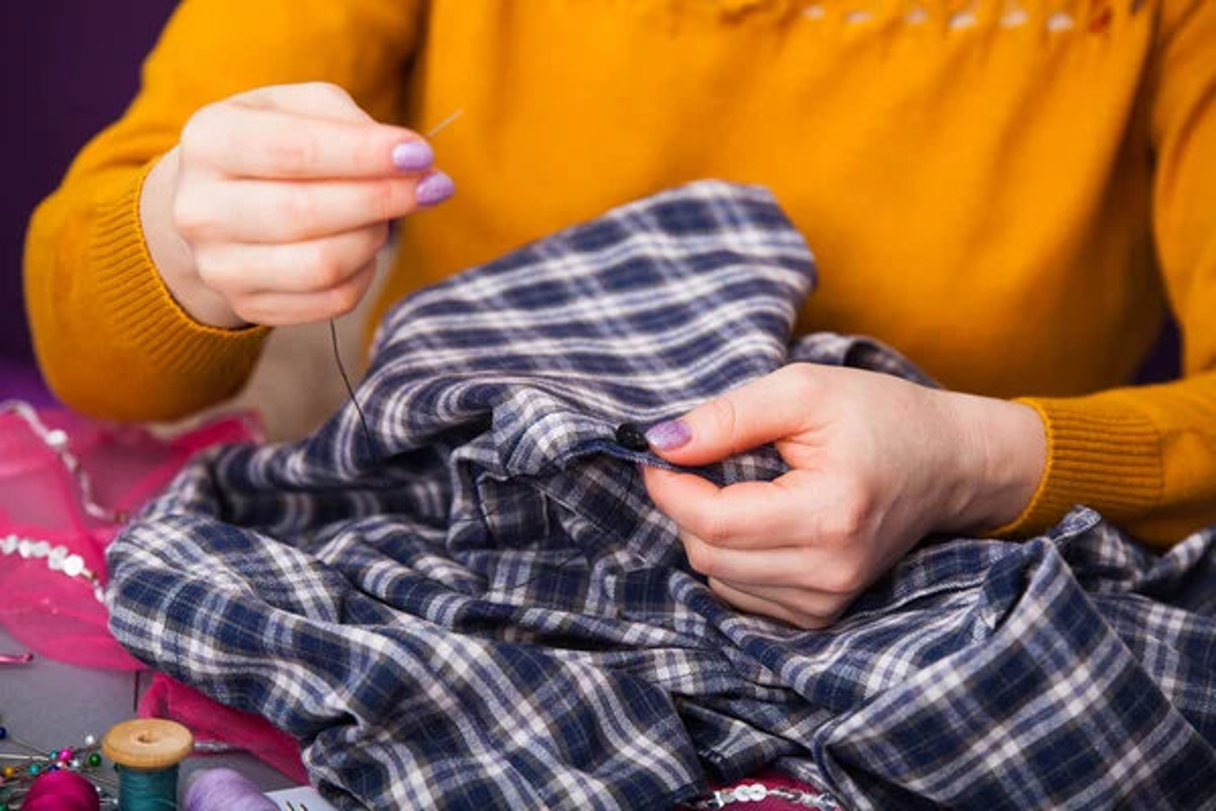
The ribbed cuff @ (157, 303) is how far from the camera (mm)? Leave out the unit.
665
